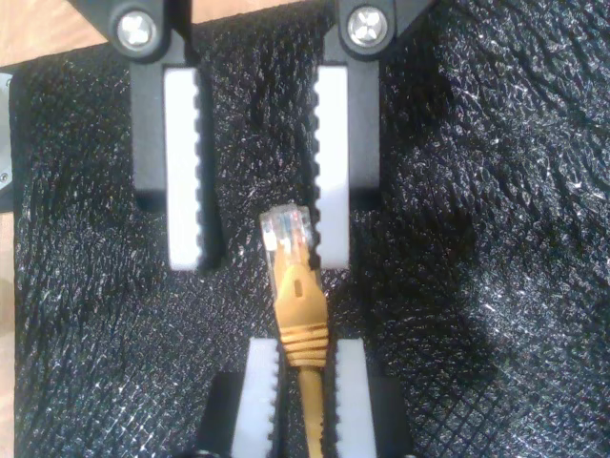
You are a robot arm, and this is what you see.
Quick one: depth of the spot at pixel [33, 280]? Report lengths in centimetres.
42.4 centimeters.
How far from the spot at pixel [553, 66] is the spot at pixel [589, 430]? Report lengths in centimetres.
21.9 centimeters.
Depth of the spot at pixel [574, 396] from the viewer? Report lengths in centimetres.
33.0 centimeters.
